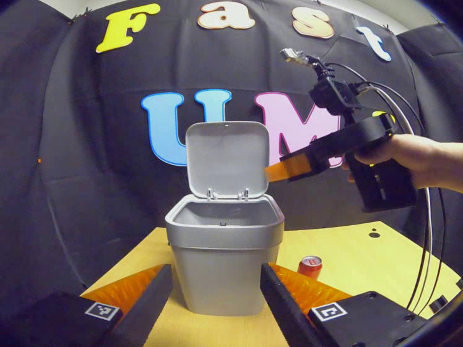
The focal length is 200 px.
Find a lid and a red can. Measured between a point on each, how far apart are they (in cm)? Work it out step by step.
Lid: at (227, 145), depth ≈ 45.5 cm
Red can: at (309, 265), depth ≈ 42.3 cm
Difference across the image ≈ 40.6 cm
Depth difference = 45.5 - 42.3 = 3.2 cm
Distance = √(difference across the image² + depth difference²) = √(40.6² + 3.2²) = 40.7 cm
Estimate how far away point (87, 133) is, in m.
0.671
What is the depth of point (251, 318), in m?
0.357
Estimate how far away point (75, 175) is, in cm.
66.8
